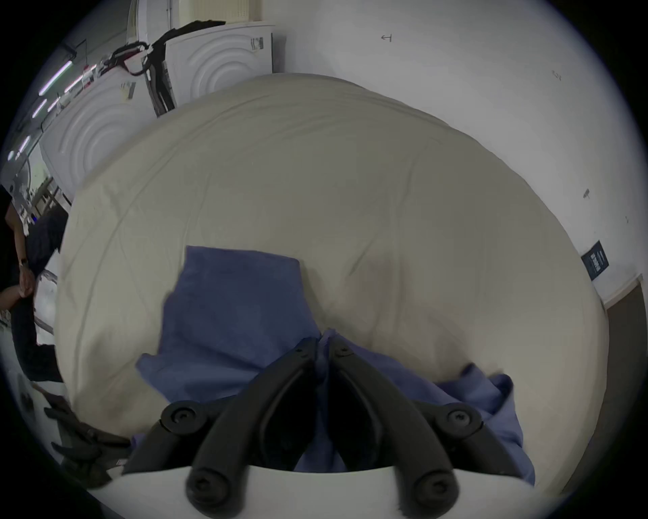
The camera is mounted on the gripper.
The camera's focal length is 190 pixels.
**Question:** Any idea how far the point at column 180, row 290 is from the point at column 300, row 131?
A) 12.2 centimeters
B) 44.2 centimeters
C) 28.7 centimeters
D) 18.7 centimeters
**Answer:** C

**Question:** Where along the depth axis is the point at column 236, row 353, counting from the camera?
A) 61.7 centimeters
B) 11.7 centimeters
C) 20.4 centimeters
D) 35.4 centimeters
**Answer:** B

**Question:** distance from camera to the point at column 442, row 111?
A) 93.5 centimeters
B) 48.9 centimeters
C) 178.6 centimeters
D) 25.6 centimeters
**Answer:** B

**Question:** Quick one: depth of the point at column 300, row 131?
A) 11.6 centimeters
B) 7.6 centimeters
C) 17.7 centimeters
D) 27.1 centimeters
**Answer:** D

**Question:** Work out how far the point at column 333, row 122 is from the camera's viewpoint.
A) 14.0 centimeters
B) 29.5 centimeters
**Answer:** B

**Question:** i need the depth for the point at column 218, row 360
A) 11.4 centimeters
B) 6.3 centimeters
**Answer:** A

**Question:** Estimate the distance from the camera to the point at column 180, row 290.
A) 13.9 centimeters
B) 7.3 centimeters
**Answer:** A

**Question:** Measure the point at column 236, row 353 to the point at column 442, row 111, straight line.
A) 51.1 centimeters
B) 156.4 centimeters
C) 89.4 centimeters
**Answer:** C

